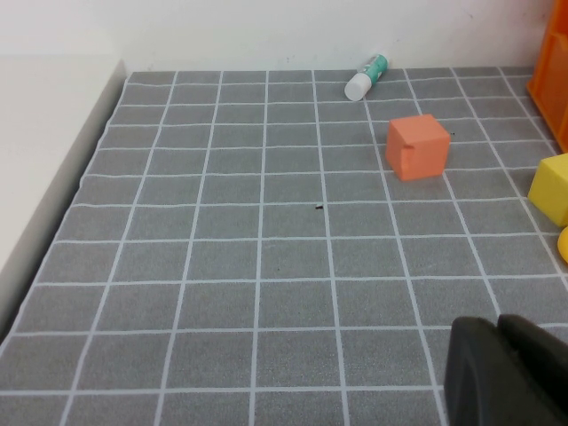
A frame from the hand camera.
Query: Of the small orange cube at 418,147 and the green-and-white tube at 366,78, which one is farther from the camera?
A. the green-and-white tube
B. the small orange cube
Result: A
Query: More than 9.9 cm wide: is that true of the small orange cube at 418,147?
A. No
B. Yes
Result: A
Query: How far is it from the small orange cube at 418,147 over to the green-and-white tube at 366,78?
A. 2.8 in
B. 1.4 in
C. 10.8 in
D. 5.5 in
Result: D
